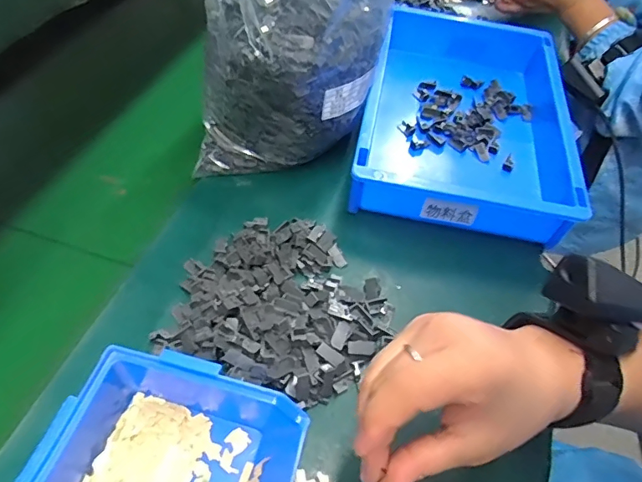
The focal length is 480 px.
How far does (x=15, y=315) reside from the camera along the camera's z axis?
40.2 cm

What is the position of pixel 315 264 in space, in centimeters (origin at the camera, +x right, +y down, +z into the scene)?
(-0.5, 2.1, 42.7)

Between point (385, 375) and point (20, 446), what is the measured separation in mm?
257

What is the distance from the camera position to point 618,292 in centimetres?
25.1

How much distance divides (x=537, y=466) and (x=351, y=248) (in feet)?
0.752

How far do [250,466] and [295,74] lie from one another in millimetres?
289

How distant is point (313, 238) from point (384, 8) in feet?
0.756

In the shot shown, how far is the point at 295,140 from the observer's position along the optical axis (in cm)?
44.9

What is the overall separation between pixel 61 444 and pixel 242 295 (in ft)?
0.497

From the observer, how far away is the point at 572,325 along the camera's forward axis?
26.0 centimetres

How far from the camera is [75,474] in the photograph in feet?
1.023

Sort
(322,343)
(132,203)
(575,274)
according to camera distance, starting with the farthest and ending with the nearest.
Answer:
(132,203) > (322,343) > (575,274)

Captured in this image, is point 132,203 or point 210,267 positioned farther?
point 132,203

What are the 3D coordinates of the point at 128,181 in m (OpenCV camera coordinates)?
(-0.196, -0.062, 0.494)

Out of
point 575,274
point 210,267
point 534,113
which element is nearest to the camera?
point 575,274

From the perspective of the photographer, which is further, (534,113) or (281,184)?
(534,113)

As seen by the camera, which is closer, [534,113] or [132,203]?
[132,203]

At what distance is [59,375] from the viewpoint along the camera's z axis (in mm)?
354

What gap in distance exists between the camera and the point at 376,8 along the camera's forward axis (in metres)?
0.440

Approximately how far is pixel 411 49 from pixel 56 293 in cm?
49.0

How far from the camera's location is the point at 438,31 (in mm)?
609

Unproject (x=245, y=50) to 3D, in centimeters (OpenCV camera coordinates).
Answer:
(-6.0, -15.2, 37.9)

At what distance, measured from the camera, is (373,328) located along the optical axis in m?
0.394
